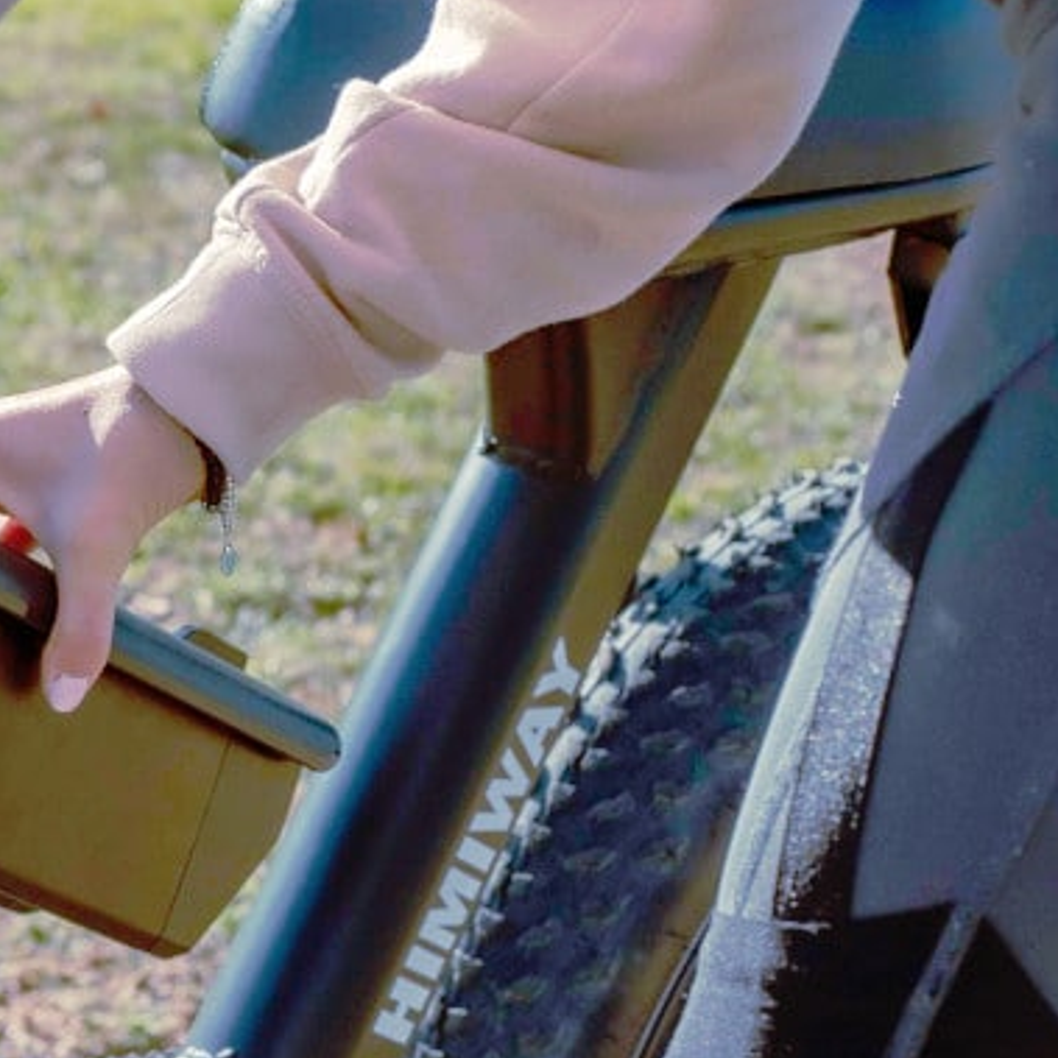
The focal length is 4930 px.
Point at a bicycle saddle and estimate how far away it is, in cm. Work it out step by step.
Location: (850, 138)
Edges: (230, 37), (1011, 71)
Size in pixels = √((1011 - 230)² + (71 - 37)²) = 782 px
True size ≈ 29.3 cm
Distance from the camera = focal length · true size / size in pixels = 4930 · 29.3 / 782 = 184.7 cm
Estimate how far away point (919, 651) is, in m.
1.377
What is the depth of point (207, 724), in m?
1.809
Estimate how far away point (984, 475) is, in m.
1.368
